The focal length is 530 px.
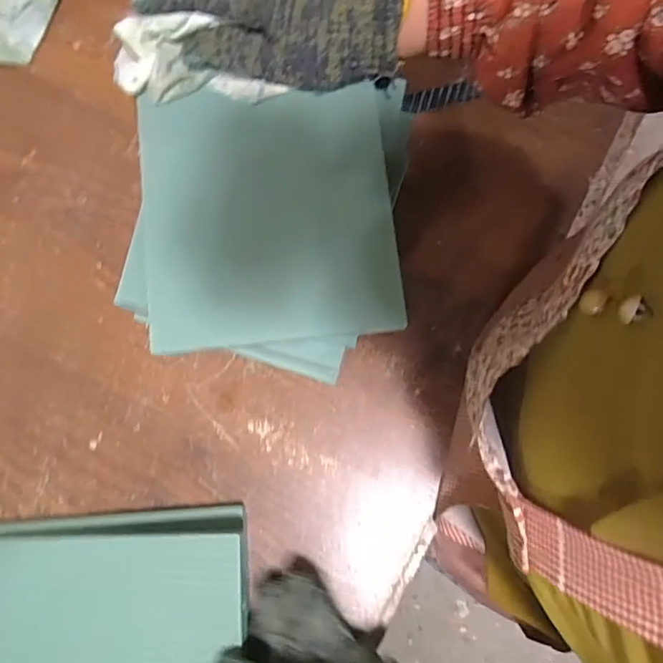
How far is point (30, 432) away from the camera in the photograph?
14.06 inches

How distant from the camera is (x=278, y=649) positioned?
0.310 metres

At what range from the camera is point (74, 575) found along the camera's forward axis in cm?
30.8

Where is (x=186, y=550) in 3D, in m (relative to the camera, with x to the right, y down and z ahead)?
(-0.084, 0.127, 0.307)

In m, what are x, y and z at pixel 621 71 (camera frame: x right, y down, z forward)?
(0.157, -0.141, 0.286)

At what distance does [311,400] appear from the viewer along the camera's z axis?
14.31 inches

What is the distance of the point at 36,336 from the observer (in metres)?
0.367

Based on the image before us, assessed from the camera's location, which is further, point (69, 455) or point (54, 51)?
point (54, 51)

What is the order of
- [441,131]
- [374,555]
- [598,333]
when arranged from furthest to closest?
[441,131] > [374,555] > [598,333]

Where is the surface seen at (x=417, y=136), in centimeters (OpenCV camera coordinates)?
(6.4, -14.6, 39.6)

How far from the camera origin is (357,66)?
302 millimetres

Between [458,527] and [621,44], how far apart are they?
0.298 m

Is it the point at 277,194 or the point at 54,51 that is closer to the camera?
the point at 277,194

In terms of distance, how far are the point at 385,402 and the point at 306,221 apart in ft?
0.450

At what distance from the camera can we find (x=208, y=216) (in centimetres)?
30.4

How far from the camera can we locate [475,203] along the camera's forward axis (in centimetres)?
39.1

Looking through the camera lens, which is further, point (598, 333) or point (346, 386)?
point (346, 386)

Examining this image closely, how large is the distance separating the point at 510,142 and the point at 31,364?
38.3cm

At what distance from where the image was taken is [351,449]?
1.173 feet

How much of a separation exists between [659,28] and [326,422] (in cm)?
29.1

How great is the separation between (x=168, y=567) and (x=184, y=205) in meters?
0.209

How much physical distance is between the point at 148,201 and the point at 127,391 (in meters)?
0.133

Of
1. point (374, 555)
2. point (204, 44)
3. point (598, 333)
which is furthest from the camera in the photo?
point (374, 555)
